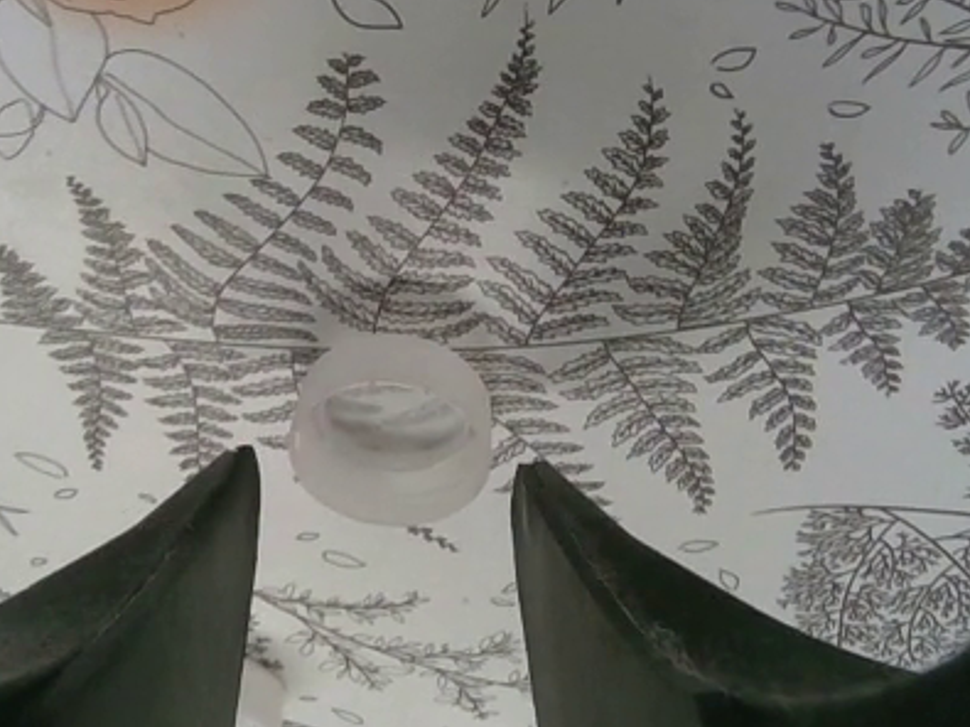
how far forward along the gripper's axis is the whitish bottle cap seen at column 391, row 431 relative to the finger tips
0.011 meters
